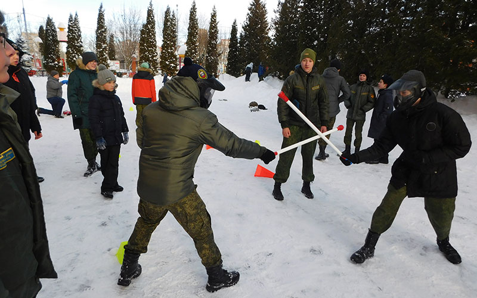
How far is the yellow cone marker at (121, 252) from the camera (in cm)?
281.6
